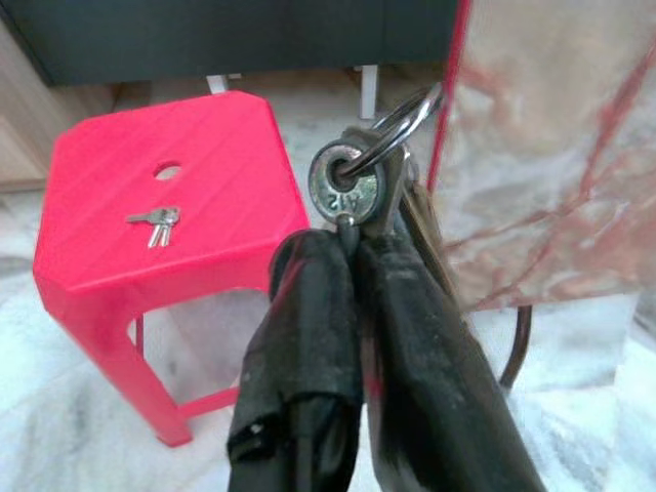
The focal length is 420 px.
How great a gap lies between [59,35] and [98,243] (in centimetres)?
74.4

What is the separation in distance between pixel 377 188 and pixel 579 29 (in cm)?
29.2

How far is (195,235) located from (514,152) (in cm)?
30.2

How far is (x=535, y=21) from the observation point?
0.918 ft

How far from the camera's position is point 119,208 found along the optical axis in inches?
16.58

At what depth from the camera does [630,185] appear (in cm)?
41.0

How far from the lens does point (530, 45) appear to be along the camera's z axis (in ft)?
0.96

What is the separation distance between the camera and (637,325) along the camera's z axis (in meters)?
0.86

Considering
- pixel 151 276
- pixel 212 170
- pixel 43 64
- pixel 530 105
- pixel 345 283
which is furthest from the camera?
pixel 43 64

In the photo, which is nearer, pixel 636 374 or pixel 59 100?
pixel 636 374

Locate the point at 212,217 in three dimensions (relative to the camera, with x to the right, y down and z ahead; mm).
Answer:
(-109, -22, 409)

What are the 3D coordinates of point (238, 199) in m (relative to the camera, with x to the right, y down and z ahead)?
(-0.087, -0.041, 0.425)

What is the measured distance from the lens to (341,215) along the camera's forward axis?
9.4 centimetres

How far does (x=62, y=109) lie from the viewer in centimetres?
101.4

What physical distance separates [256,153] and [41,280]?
0.25 metres

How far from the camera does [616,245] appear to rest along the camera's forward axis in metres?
0.49

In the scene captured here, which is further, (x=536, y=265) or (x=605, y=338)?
(x=605, y=338)

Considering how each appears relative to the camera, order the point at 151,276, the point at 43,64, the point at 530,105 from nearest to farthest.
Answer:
the point at 530,105, the point at 151,276, the point at 43,64

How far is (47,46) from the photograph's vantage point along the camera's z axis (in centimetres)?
90.2

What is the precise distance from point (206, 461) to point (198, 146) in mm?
539

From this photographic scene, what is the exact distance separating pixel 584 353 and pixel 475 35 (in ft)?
2.55

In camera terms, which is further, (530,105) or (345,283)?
(530,105)

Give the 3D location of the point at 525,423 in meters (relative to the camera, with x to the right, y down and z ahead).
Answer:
(0.367, 0.333, 0.738)
